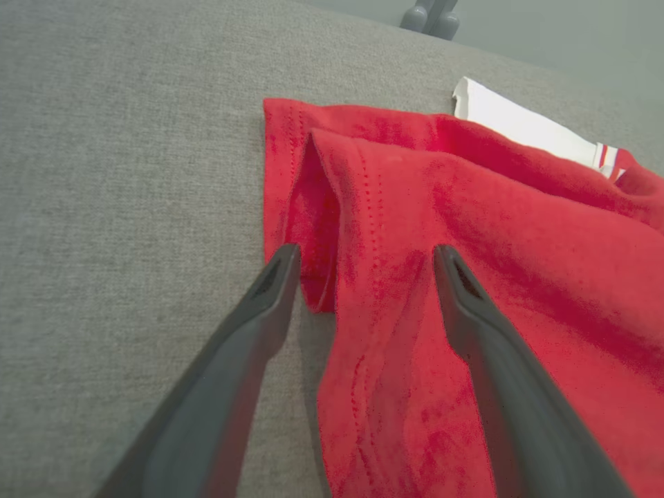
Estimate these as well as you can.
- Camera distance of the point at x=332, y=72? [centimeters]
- about 20.0 centimeters
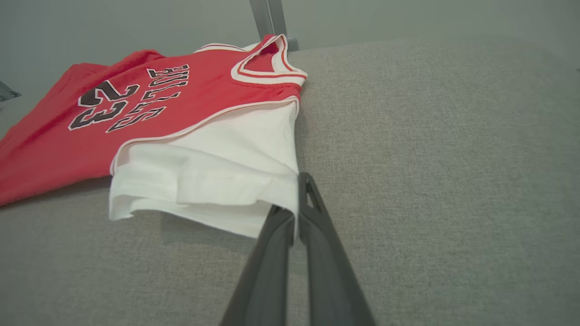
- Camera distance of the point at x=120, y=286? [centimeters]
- about 15.8 centimeters
